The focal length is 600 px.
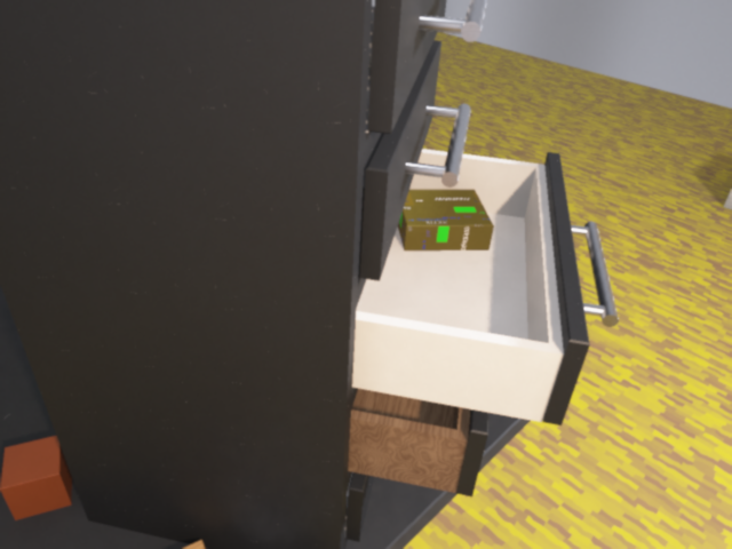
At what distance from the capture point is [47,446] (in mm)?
537

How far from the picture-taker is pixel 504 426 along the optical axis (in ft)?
2.108

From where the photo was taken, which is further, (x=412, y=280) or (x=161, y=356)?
(x=412, y=280)

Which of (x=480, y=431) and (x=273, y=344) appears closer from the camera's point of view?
(x=273, y=344)

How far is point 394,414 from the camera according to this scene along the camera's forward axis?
1.651ft

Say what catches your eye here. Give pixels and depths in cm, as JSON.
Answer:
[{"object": "box", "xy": [444, 221], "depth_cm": 53.8}, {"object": "cube", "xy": [36, 478], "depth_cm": 51.0}]

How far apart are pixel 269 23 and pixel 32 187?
173 mm

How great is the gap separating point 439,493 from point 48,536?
0.349 m

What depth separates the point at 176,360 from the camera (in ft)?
1.271

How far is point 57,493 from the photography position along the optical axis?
527mm

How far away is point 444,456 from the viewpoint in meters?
0.427

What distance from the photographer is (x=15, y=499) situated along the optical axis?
1.681 ft

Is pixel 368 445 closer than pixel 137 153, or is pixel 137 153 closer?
pixel 137 153

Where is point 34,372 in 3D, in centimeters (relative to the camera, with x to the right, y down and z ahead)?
(-23.5, 7.0, 42.5)

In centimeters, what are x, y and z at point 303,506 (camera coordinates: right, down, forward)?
(-4.7, 17.4, 45.0)

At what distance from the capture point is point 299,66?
0.263m

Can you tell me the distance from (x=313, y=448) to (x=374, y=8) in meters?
0.280

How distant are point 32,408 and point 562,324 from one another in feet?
1.804
